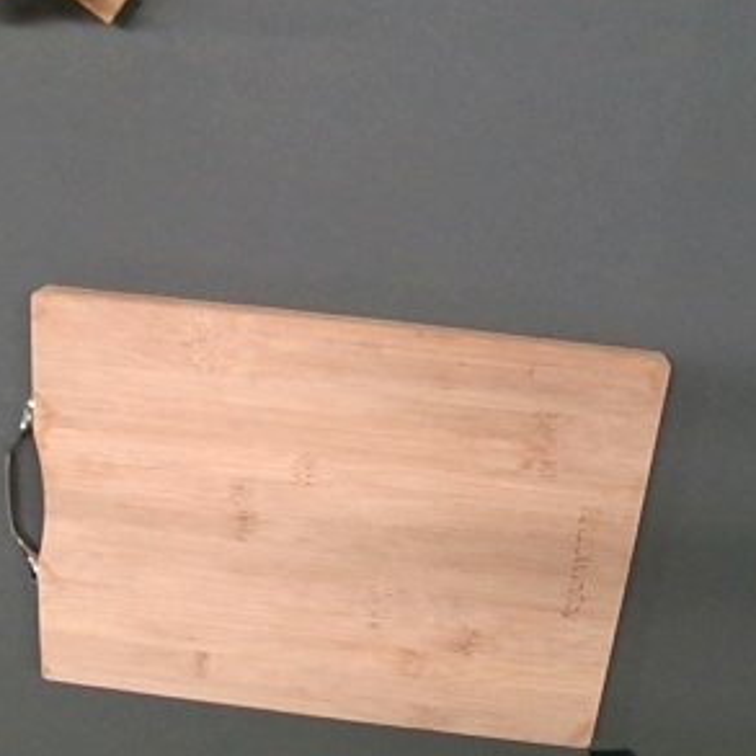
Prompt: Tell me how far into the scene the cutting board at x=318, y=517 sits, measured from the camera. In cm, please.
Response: around 54.7 cm

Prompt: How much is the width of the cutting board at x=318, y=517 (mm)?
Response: around 326 mm

